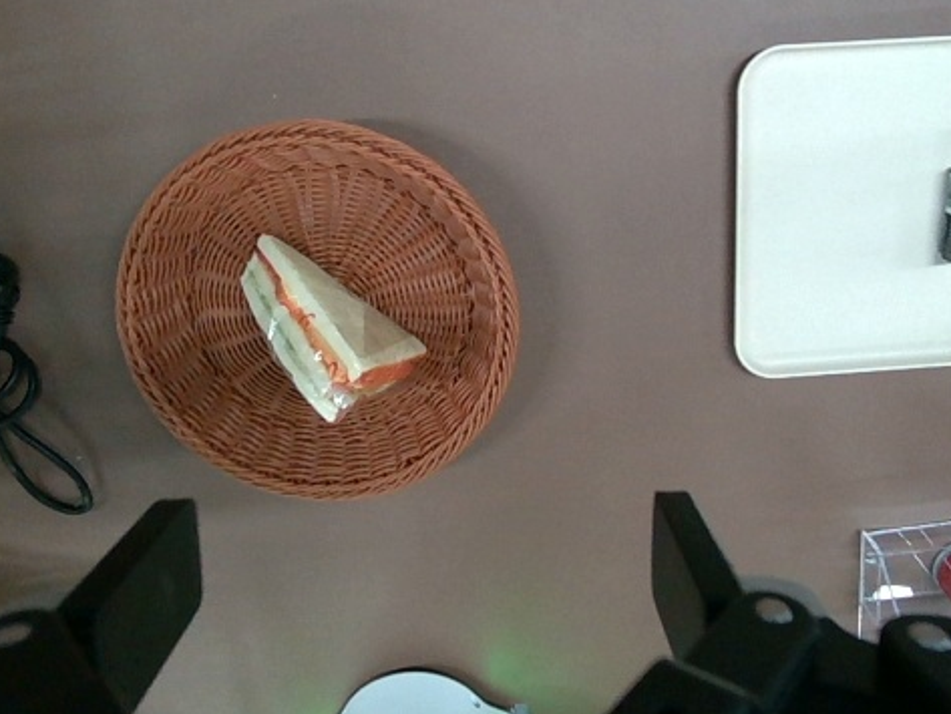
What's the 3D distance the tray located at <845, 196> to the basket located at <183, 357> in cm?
52.8cm

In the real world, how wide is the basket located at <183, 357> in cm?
28.9cm

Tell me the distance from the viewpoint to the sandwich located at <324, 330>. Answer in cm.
51.8cm

